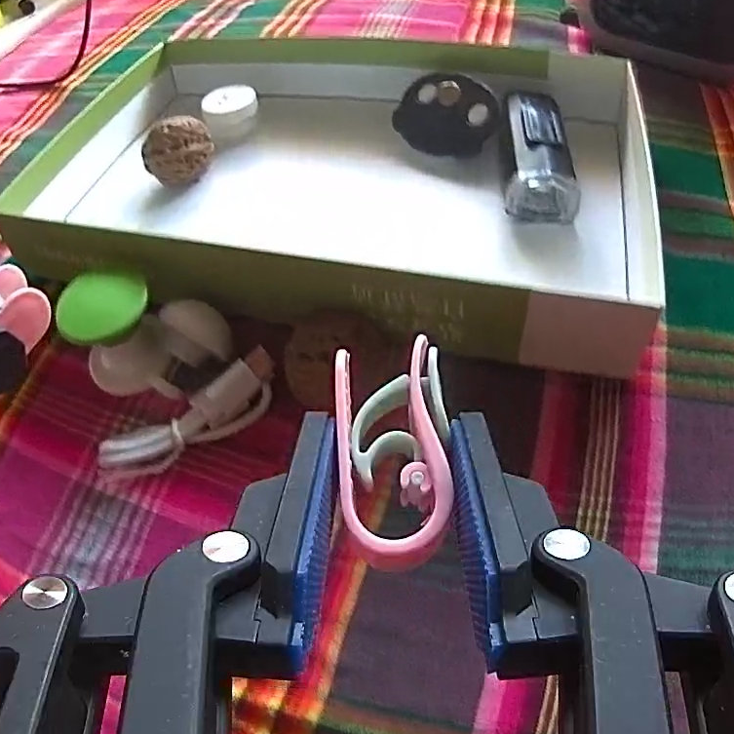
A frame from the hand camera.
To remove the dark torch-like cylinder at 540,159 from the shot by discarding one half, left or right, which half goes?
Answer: right
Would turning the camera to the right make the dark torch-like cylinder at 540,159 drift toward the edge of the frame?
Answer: no
